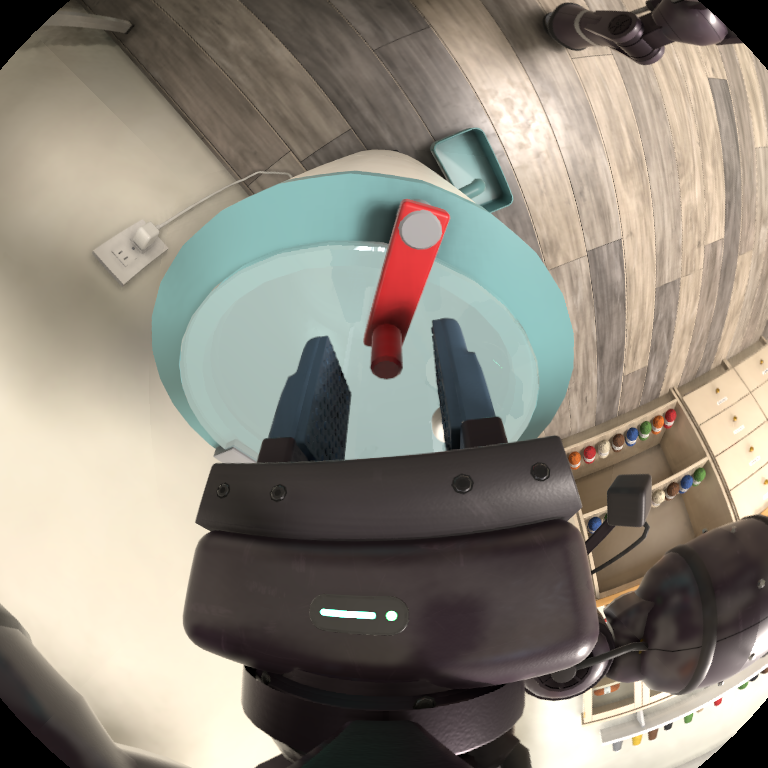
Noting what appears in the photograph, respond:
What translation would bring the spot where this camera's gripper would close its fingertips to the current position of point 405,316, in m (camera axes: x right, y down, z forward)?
(0.009, -0.021, 0.006)

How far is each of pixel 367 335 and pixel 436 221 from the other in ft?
0.21

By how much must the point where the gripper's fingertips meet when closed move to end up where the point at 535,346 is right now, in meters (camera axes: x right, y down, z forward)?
(0.097, -0.014, 0.046)

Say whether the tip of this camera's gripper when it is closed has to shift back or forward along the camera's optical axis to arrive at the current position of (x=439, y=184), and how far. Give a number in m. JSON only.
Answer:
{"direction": "forward", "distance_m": 0.028}

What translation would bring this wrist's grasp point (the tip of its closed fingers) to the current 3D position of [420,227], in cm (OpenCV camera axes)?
(1.3, -5.1, -2.6)

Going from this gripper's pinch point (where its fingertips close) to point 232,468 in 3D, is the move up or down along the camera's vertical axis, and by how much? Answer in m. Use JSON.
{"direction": "down", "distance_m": 0.034}

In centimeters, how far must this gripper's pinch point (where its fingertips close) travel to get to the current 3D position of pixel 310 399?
4.6

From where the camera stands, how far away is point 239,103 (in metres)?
0.42

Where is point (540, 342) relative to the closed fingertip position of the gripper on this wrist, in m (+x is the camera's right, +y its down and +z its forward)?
(0.100, -0.017, 0.043)

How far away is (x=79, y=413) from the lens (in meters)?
0.20

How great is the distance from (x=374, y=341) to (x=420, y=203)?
0.06 m

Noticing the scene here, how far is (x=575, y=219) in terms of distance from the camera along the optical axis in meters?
0.61

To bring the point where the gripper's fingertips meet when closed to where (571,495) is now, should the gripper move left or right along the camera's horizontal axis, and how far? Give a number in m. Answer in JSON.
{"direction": "right", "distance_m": 0.038}

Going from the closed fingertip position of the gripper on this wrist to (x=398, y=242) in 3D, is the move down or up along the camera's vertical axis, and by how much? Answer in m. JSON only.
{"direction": "up", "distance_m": 0.047}

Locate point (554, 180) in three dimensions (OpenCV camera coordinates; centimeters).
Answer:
(43.2, -51.5, 54.7)

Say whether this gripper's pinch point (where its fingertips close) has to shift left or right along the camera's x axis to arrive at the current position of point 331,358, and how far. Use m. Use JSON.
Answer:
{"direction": "left", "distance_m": 0.023}

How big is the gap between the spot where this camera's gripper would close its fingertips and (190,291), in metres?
0.13

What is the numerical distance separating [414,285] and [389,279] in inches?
0.44

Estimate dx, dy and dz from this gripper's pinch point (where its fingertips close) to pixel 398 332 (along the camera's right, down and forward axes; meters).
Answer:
(0.005, -0.014, 0.007)

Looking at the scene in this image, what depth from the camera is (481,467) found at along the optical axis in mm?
62
